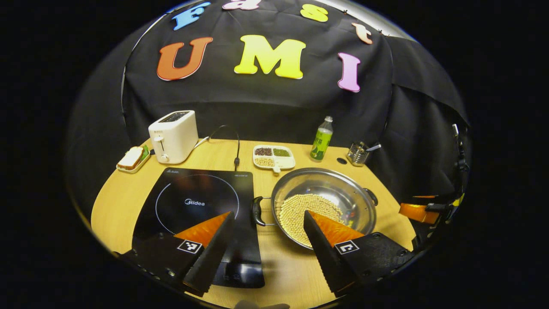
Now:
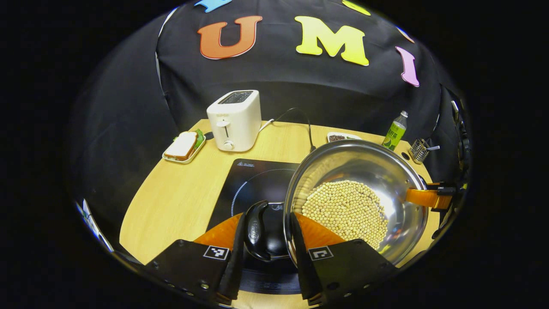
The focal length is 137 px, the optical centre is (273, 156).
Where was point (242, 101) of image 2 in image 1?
[176, 120]
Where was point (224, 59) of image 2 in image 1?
[174, 80]
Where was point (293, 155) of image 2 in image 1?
[219, 164]
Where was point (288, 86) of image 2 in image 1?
[223, 105]
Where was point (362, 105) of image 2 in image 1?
[294, 118]
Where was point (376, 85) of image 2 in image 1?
[309, 98]
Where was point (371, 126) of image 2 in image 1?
[304, 137]
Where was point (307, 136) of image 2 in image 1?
[236, 149]
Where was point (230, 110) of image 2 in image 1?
[164, 127]
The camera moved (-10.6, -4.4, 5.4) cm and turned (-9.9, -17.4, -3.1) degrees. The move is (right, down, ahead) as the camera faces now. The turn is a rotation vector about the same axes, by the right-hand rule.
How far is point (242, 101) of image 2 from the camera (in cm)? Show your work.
In image 1: (176, 120)
Lens distortion: too large to triangulate
Depth ≈ 33.5 cm
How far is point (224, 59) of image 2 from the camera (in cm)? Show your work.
In image 1: (174, 80)
Lens distortion: too large to triangulate
Depth ≈ 40.2 cm
